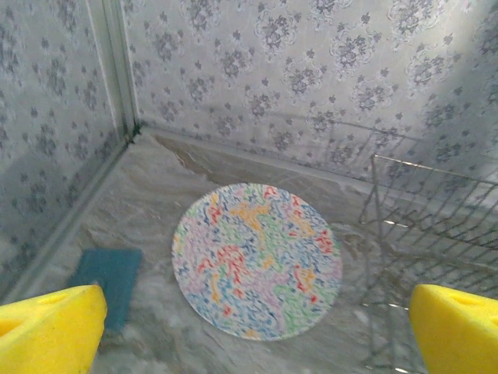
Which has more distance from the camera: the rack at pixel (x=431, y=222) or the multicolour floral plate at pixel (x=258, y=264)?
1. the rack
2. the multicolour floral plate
1.
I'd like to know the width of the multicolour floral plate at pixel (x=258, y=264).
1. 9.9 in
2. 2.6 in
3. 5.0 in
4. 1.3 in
1.
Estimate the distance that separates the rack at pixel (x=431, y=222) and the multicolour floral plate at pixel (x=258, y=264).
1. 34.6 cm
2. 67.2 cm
1.
